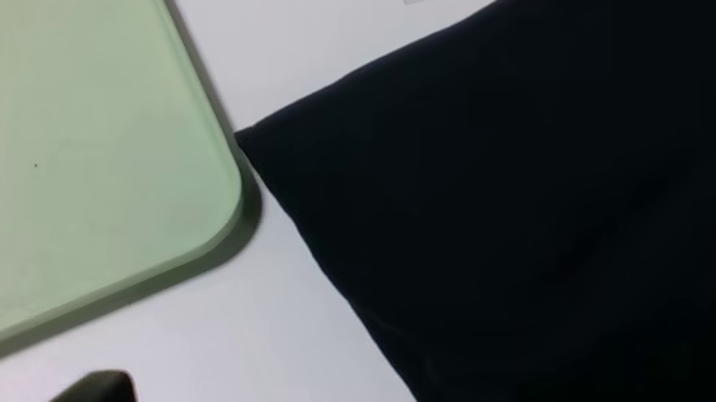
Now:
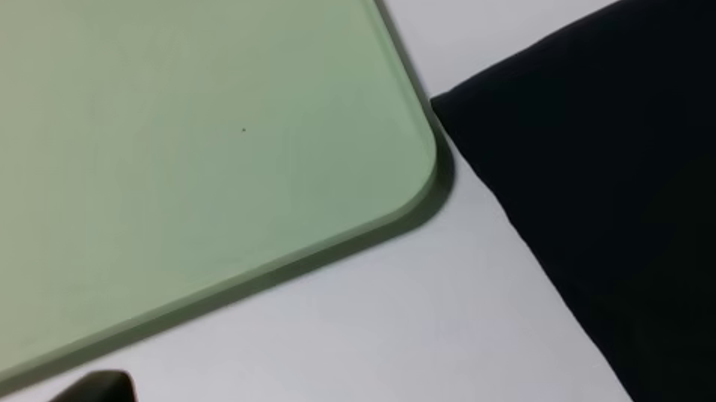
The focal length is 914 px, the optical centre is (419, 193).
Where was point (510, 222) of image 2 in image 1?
[314, 257]
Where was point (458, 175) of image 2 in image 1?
[266, 209]
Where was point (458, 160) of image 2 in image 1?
[265, 194]
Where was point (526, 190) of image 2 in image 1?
[333, 224]
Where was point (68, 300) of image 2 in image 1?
out of view
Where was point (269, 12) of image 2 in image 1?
[66, 43]
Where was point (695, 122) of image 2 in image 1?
[493, 156]
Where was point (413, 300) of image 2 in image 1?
[217, 339]
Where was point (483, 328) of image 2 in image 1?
[288, 365]
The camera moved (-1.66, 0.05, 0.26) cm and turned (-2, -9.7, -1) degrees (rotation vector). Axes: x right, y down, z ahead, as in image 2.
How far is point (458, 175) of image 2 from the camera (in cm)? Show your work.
In image 1: (266, 209)
Lens distortion: small
Corrected for the turn = (266, 209) rotated by (2, 9.7, 1) degrees = (422, 176)
Shift in x = 422 - 458 = -36 px
Pixels from centre = 422 - 419 = 3 px
Depth = (focal length * move right - pixels from centre * move ahead) / shift = (914 * (-1.66) - 3 * 0.26) / (-36) = (-1517.24 - 0.78) / (-36) = -1518.02 / (-36) = 42.2 cm
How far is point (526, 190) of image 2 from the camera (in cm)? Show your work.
In image 1: (333, 224)
Lens distortion: small
Corrected for the turn = (333, 224) rotated by (2, 9.7, 1) degrees = (488, 192)
Shift in x = 488 - 526 = -38 px
Pixels from centre = 488 - 419 = 69 px
Depth = (focal length * move right - pixels from centre * move ahead) / shift = (914 * (-1.66) - 69 * 0.26) / (-38) = (-1517.24 - 17.94) / (-38) = -1535.18 / (-38) = 40.4 cm
